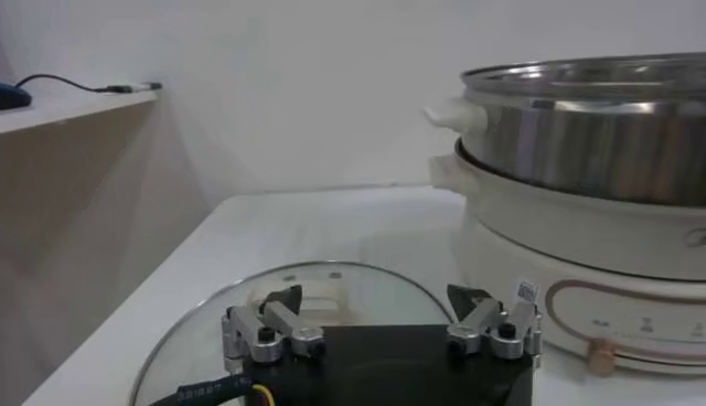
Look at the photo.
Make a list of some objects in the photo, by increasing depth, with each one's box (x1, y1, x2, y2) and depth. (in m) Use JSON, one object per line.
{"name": "white electric cooker", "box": [430, 151, 706, 375], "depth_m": 0.270}
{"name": "glass pot lid", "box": [129, 261, 452, 406], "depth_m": 0.301}

